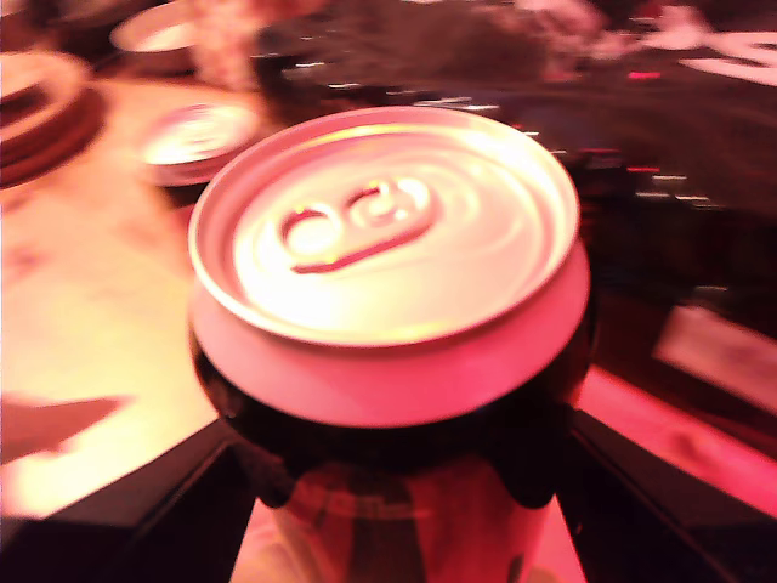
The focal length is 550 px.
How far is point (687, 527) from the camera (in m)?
0.08
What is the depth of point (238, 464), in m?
0.11
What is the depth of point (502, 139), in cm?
9.4
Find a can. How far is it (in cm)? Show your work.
Location: (185, 148)
Endpoints: (140, 151), (257, 136)
Apparent size = √((257 - 140)² + (151 - 136)²) = 118 px
Physical size ≈ 5.7 cm
Depth = focal length × physical size / apparent size = 550 × 5.7 / 118 = 26.6 cm
